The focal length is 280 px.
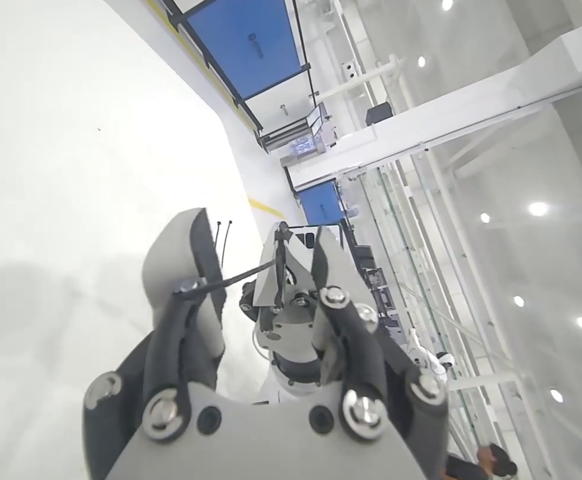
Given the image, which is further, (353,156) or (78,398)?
(353,156)

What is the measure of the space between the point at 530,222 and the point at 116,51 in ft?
13.059

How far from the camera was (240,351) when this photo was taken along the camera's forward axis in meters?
0.444

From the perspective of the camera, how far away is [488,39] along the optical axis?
2.748 m

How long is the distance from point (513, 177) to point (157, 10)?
3.789 metres

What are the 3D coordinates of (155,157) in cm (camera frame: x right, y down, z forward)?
(-18.5, -11.2, 35.3)

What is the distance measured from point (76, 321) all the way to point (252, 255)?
18.70 inches

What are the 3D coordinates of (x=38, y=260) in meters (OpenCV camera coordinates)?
(-0.175, 0.015, 0.169)

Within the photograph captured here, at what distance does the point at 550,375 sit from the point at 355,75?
4.665 meters

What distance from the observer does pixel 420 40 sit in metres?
3.639

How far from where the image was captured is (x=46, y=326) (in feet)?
0.539

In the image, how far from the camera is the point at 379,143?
311.3 centimetres

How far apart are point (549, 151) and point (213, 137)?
3349mm

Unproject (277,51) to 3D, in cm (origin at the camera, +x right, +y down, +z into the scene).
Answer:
(-11.9, -176.3, 246.7)

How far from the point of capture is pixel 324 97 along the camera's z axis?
400.0cm

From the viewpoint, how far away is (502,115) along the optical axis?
255.8 cm

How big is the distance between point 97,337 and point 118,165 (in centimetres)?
18.0

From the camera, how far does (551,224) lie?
2924mm

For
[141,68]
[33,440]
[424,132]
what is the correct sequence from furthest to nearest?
[424,132]
[141,68]
[33,440]

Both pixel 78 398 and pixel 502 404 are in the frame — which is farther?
pixel 502 404

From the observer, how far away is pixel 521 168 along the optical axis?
3.046 m

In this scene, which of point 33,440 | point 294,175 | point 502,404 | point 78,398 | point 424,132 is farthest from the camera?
point 502,404

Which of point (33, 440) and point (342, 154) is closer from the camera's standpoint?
point (33, 440)
